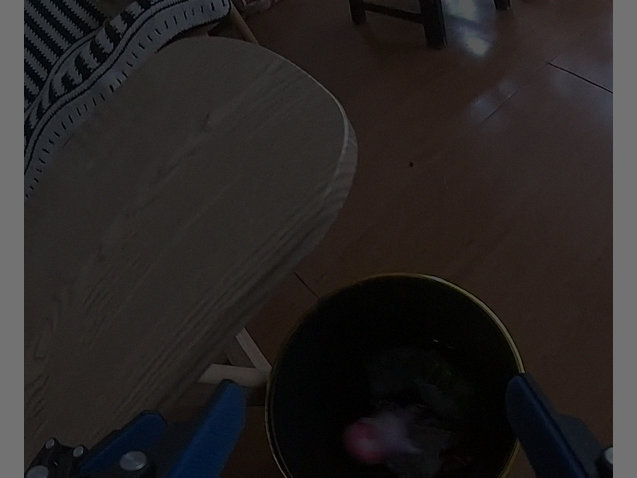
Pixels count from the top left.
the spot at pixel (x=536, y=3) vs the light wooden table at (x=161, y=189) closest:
the light wooden table at (x=161, y=189)
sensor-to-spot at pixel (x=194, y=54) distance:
39.9 centimetres
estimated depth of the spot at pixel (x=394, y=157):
75.5 centimetres
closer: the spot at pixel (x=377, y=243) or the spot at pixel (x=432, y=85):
the spot at pixel (x=377, y=243)
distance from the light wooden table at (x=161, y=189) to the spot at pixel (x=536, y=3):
124.8 centimetres
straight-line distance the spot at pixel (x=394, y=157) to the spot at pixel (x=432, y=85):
24.9 centimetres
